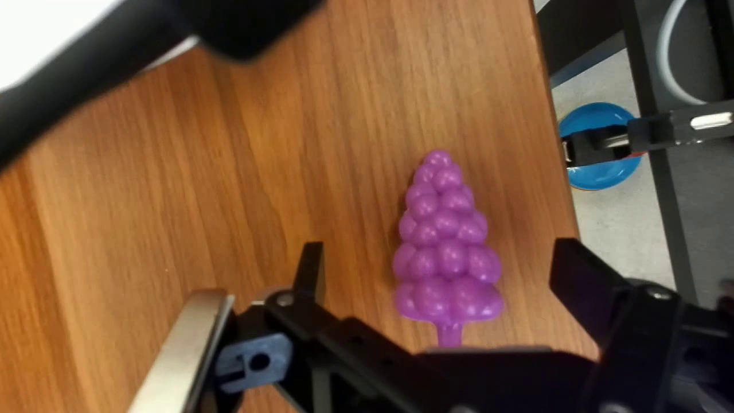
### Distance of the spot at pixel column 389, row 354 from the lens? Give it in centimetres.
The camera is 8.5 cm from the spot at pixel column 389, row 354.

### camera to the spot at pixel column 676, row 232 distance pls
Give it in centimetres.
About 25.8 cm.

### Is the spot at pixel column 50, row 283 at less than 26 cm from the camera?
yes

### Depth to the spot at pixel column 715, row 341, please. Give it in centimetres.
It's about 11.0 cm away.

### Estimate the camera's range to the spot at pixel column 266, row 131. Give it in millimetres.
Approximately 206 mm.

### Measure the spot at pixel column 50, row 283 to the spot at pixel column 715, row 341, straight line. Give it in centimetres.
The distance is about 26.3 cm.

